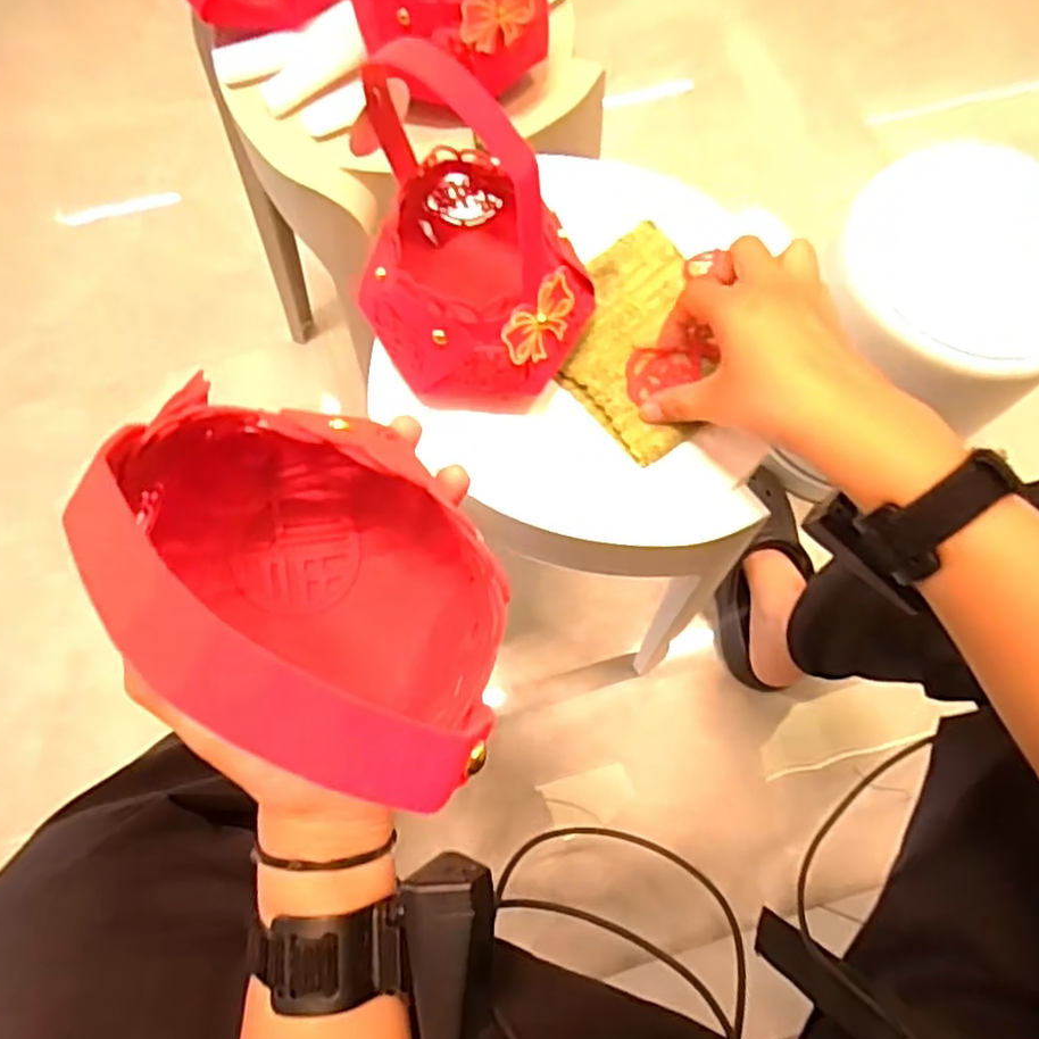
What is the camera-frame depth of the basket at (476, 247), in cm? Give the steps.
Opposite edges: (370, 55), (525, 409)
Actual size across the line of sight ~ 19.8 cm
Apparent size = sqrt((525 - 370)**2 + (409 - 55)**2) = 386 px
Focal length ~ 760 px
Distance = focal length * actual size / apparent size = 760 * 19.8 / 386 = 39.0 cm
